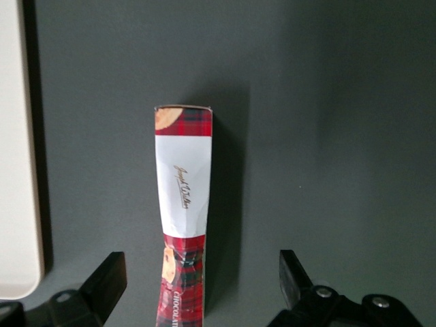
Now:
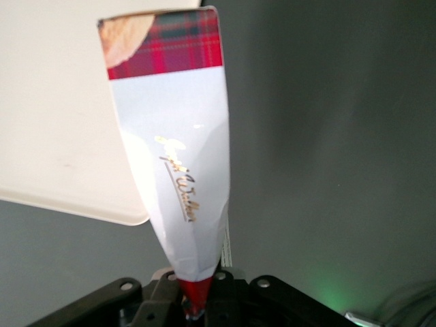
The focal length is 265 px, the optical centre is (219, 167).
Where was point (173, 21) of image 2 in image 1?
moved
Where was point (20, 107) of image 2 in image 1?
out of view
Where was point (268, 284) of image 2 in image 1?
on the gripper
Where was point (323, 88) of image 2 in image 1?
[231, 57]
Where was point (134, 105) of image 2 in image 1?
moved
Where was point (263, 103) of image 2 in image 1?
[155, 96]
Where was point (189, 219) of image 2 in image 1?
moved
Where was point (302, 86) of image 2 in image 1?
[200, 61]
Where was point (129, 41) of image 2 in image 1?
moved
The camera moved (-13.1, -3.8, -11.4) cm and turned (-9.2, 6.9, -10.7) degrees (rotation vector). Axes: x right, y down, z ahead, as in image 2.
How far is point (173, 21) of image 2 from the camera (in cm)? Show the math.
Same point in image 1: it moved, so can't triangulate
Depth ≈ 8.2 cm
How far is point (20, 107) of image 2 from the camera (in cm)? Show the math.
Same point in image 1: out of view, so can't triangulate
Depth ≈ 33.1 cm
